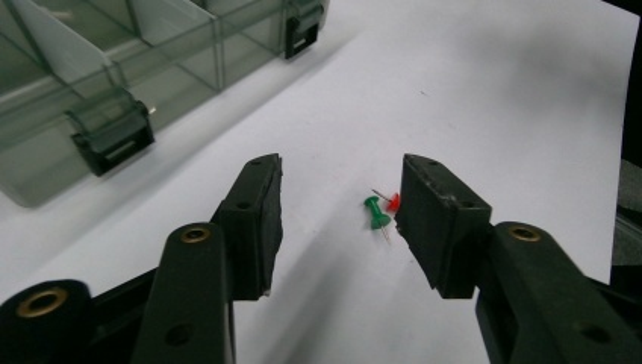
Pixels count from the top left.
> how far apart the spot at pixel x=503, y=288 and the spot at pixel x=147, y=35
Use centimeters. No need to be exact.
20 cm.
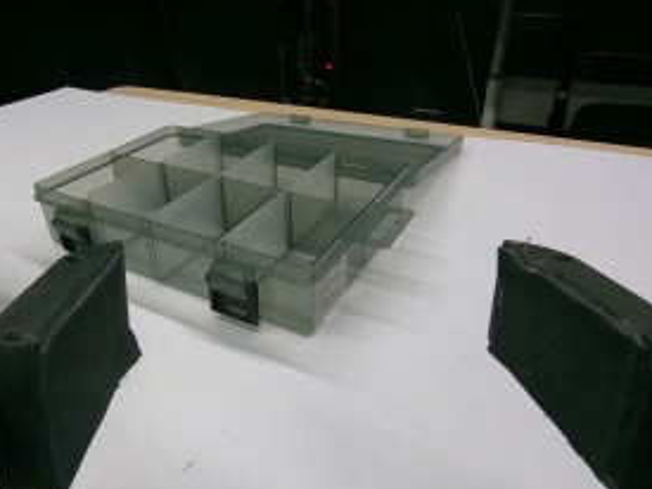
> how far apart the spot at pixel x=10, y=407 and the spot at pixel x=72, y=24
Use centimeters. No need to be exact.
142 cm.
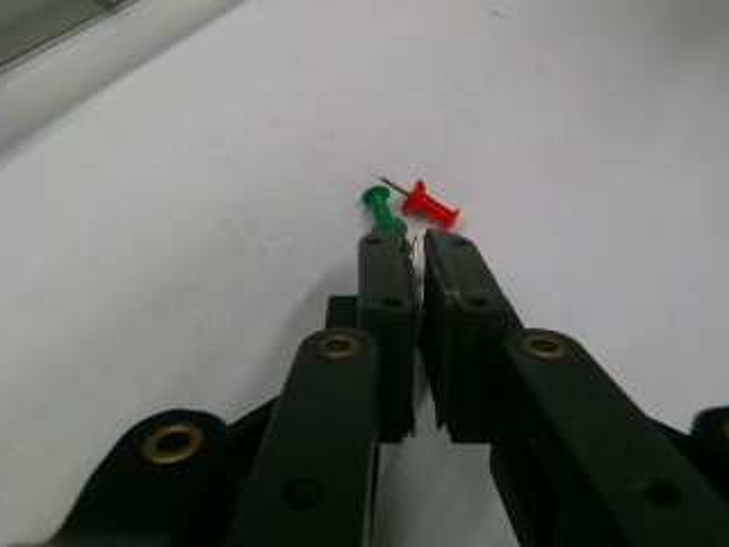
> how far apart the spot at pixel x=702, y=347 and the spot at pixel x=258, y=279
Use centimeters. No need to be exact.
11 cm.
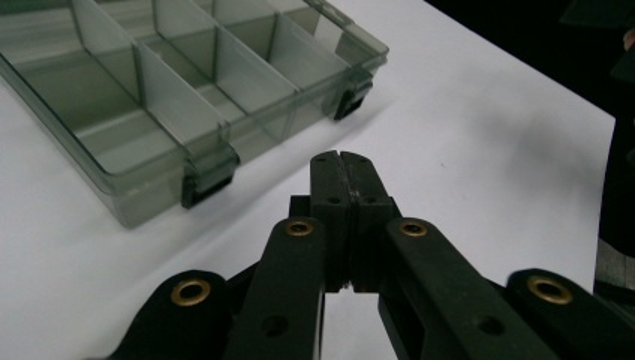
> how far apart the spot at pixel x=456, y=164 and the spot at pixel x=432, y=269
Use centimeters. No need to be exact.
20 cm.
